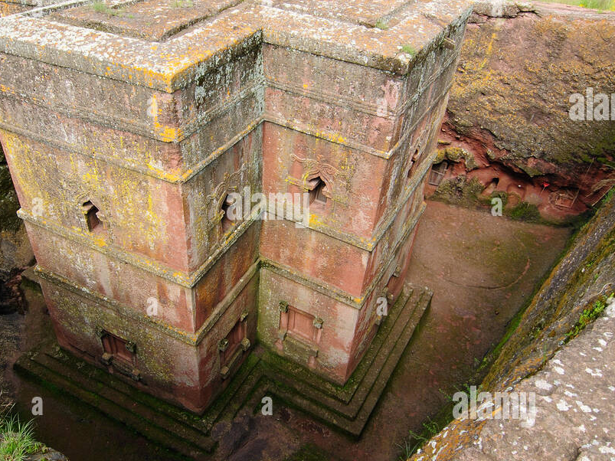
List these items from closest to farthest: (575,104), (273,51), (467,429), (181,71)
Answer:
1. (467,429)
2. (181,71)
3. (273,51)
4. (575,104)

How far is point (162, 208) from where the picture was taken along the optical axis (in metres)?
6.55

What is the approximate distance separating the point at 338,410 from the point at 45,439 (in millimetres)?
5301

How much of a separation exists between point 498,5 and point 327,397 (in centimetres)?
1115

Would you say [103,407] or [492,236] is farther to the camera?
[492,236]

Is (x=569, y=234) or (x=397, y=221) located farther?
(x=569, y=234)

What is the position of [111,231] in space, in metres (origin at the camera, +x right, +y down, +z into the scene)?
(-2.87, 0.02, 7.29)

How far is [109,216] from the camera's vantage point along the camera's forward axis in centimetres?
708

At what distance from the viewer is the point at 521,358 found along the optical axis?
17.2 feet

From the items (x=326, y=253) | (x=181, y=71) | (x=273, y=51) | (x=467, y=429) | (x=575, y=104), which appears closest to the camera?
(x=467, y=429)

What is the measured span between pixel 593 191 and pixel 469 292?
490 cm

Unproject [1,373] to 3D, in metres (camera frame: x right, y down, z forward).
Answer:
(-5.99, 2.79, 9.50)

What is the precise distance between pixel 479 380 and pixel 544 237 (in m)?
6.87

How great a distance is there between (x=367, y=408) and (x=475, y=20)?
35.4 feet

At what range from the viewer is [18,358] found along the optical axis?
31.5ft

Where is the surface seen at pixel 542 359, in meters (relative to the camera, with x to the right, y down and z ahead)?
(1.94, 1.08, 4.39)

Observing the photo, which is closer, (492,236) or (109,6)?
(109,6)

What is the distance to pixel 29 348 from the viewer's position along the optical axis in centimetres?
996

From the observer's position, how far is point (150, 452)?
8639mm

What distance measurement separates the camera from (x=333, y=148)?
7.43 m

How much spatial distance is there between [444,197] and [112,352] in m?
10.9

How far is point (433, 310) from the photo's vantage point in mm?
12205

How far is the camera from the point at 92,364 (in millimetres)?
9368
